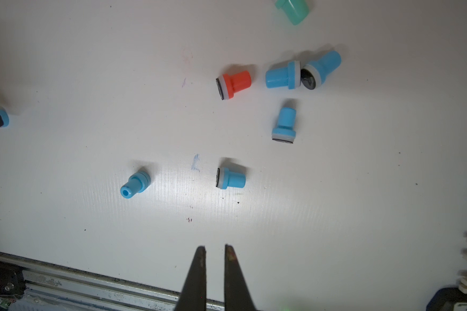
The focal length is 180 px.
[request] how far left right up down to get on the red plastic stamp seen at 233,84
In cm, please. Digits only. Positive means left and up.
[reply] -1.9, 6.7
[request] Forward gap along the tool axis between gripper tips and the upright blue stamp seen at 135,184, in cm? Digits only.
[reply] 13.5
[request] How much lateral travel brings the tool tip in line with the upright blue stamp seen at 135,184, in cm? Digits only. Count left as positive.
[reply] 10.7
[request] If the end effector travels 11 cm straight along where it's pointed, does it stop short of the red plastic stamp seen at 233,84? (yes/no)
[reply] Yes
